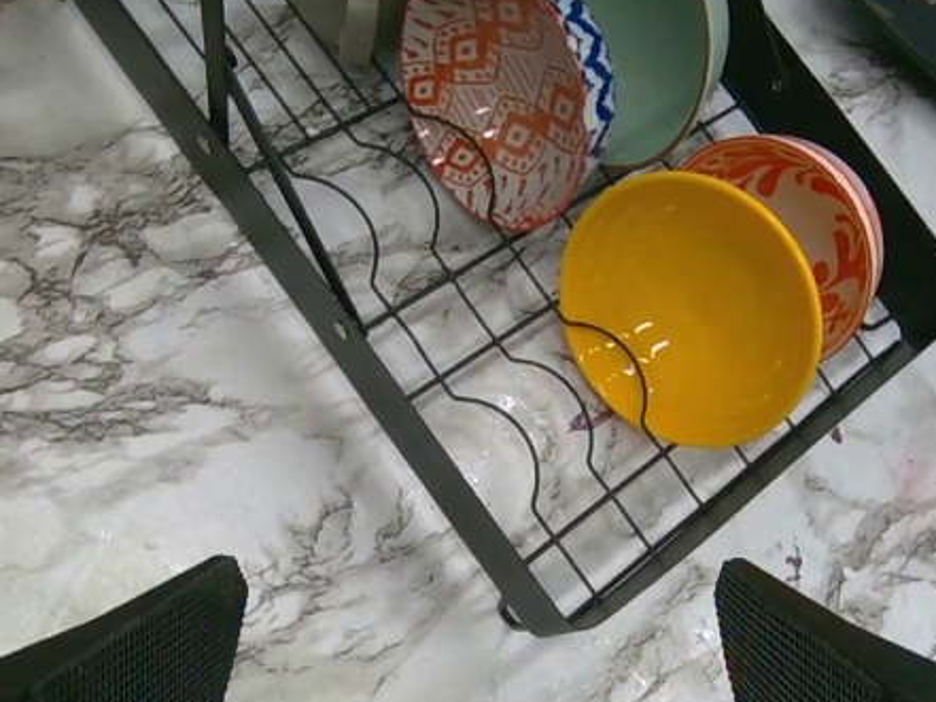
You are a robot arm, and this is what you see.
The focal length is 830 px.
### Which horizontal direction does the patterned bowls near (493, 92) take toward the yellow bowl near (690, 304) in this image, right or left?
right

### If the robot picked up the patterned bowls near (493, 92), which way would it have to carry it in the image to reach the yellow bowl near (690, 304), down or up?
down

